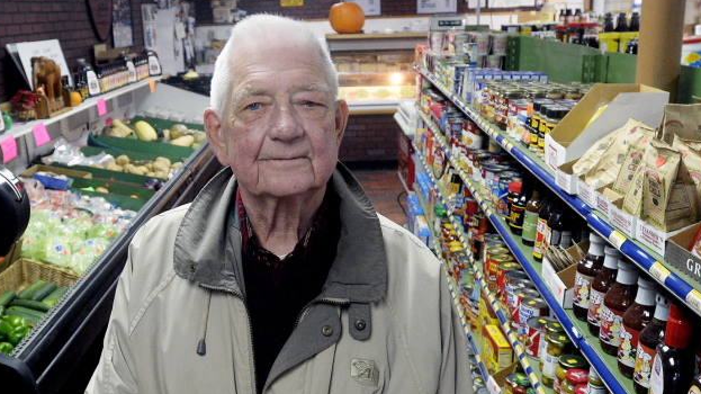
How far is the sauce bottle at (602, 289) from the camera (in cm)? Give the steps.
Opposite edges: (613, 248), (588, 328)
Physical size: about 26.4 cm
Size in pixels = sqrt((613 - 588)^2 + (328 - 248)^2) = 84 px
Focal length: about 750 px
Depth = focal length * physical size / size in pixels = 750 * 26.4 / 84 = 235.7 cm
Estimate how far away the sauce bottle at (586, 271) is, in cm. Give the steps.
Opposite edges: (598, 236), (575, 315)
Physical size: about 27.5 cm
Size in pixels = sqrt((598 - 575)^2 + (315 - 236)^2) = 82 px
Depth = focal length * physical size / size in pixels = 750 * 27.5 / 82 = 251.5 cm
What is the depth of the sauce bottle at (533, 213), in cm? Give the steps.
Opposite edges: (537, 182), (526, 243)
Physical size: about 27.4 cm
Size in pixels = sqrt((537 - 526)^2 + (243 - 182)^2) = 62 px
Depth = focal length * physical size / size in pixels = 750 * 27.4 / 62 = 331.5 cm
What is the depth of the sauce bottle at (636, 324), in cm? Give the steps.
Opposite edges: (651, 280), (621, 372)
Physical size: about 27.1 cm
Size in pixels = sqrt((651 - 621)^2 + (372 - 280)^2) = 97 px
Depth = focal length * physical size / size in pixels = 750 * 27.1 / 97 = 209.5 cm
